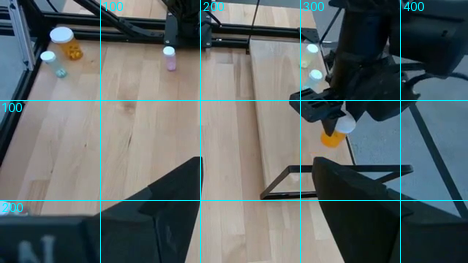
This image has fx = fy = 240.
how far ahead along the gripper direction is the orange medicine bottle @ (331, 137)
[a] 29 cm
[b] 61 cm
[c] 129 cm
[a]

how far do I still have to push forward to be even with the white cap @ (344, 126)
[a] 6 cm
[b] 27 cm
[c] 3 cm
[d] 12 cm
[b]

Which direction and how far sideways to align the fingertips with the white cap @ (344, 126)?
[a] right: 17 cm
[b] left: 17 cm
[a]

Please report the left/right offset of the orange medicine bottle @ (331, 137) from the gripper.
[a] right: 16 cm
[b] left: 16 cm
[a]

